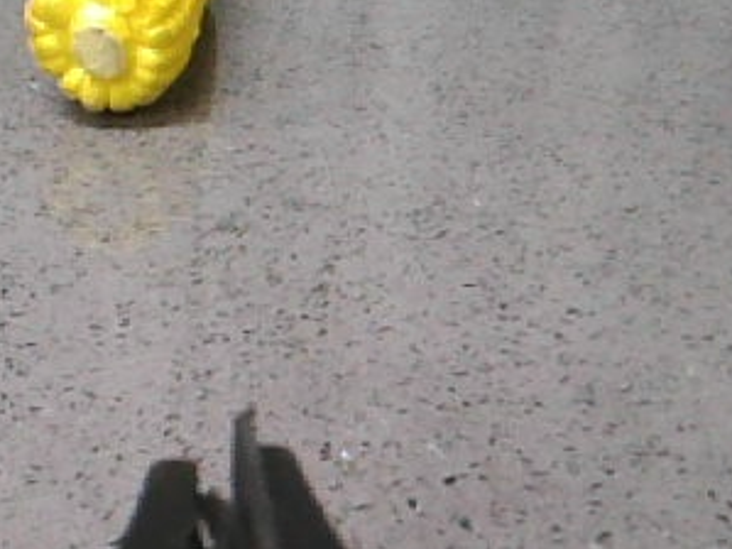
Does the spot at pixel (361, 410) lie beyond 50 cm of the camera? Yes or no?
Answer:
No.
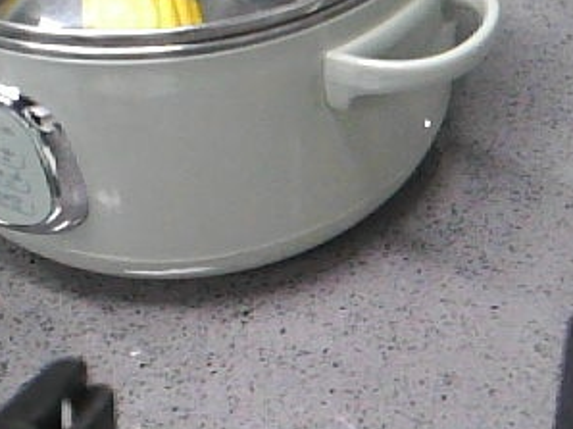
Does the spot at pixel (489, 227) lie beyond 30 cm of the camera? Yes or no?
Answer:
Yes.
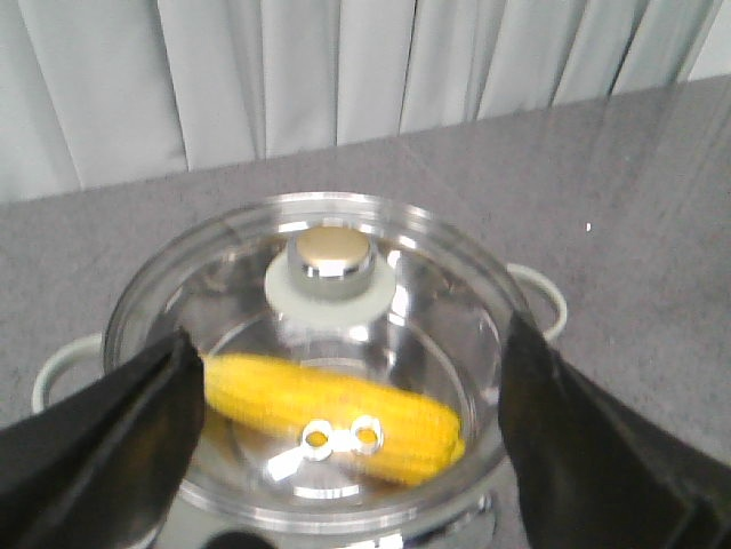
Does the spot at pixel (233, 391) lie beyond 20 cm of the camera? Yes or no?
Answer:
Yes.
